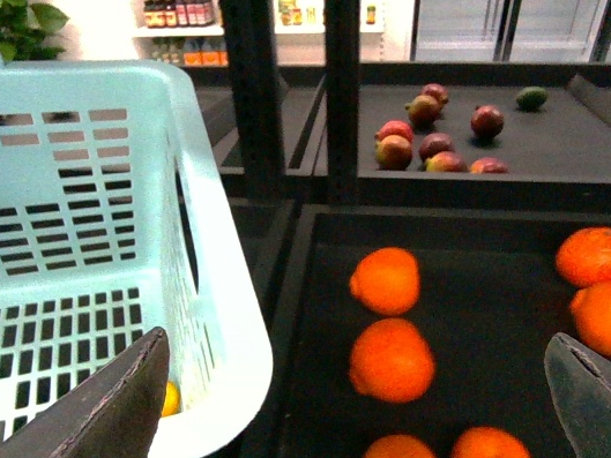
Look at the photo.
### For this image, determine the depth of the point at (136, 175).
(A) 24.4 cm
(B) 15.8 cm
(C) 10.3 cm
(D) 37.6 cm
(D)

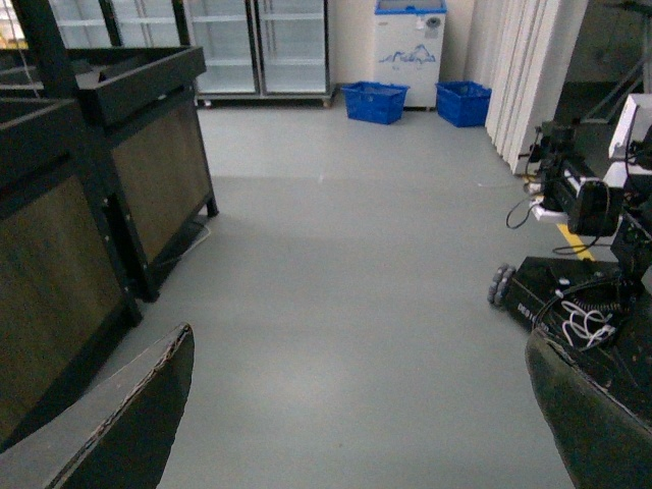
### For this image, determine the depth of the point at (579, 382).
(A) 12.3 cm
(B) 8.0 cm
(B)

